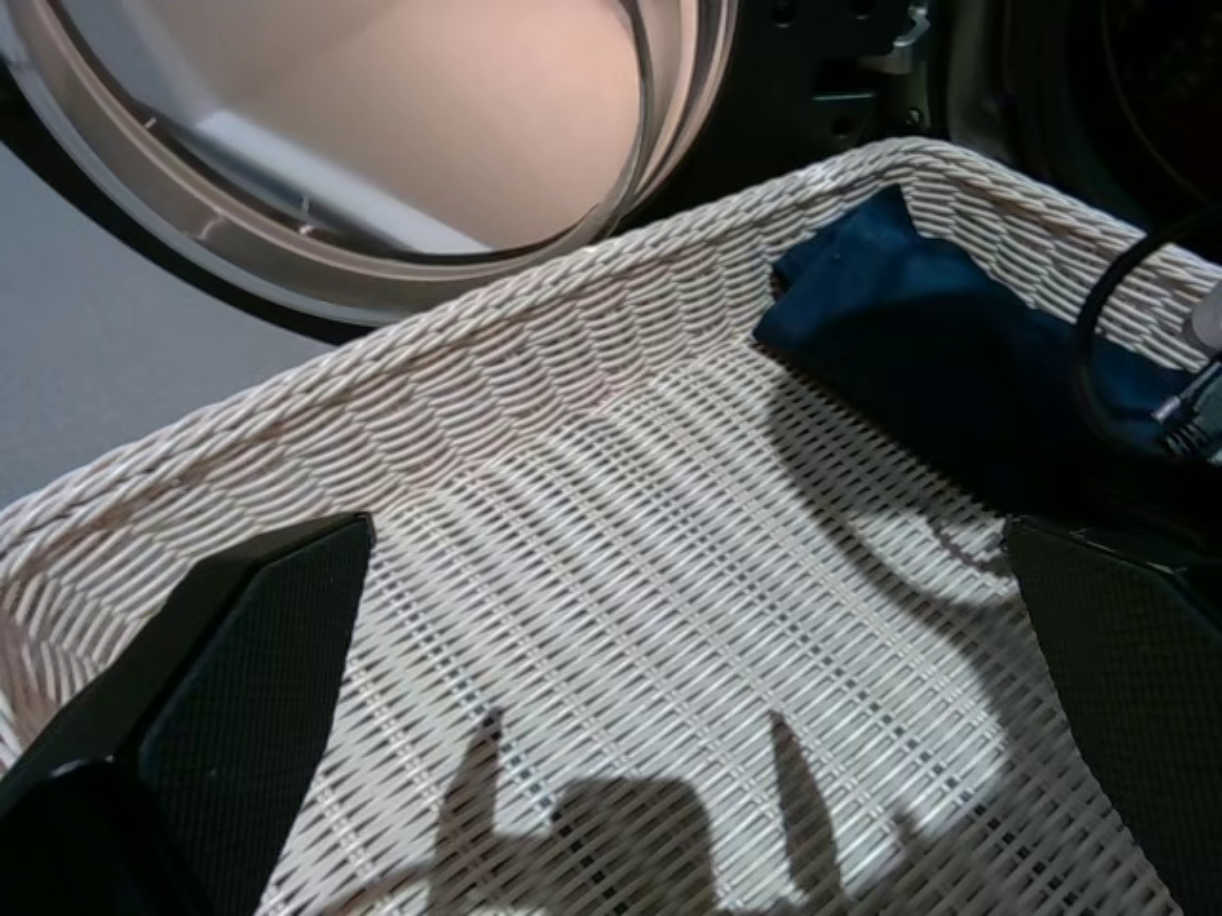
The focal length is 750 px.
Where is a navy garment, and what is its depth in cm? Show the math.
Pixel: (884, 313)
Edge pixels: (800, 245), (1104, 462)
Span in the image = √((1104 - 800)² + (462 - 245)²) = 374 px
Physical span ≈ 15.3 cm
Distance from the camera = focal length · physical span / span in the image = 750 · 15.3 / 374 = 30.7 cm
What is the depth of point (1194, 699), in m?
0.081
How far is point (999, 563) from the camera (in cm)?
29.2
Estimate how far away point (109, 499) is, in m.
0.214
